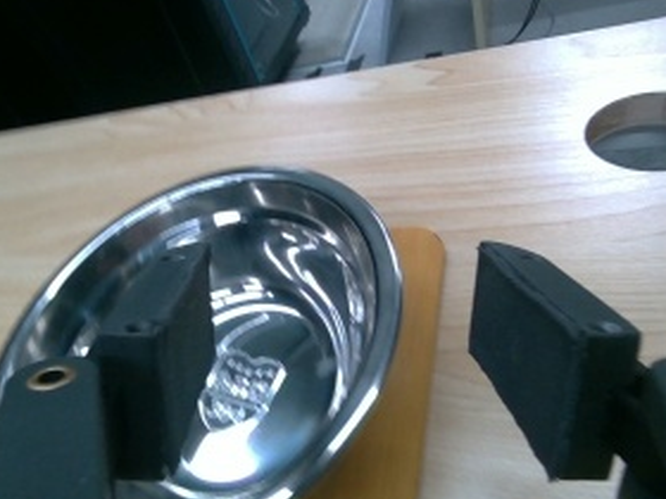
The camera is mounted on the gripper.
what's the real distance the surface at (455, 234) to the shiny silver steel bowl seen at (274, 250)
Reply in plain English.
As the crow flies, the surface at (455, 234) to the shiny silver steel bowl seen at (274, 250) is 7.2 centimetres.
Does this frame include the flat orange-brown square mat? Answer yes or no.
Yes
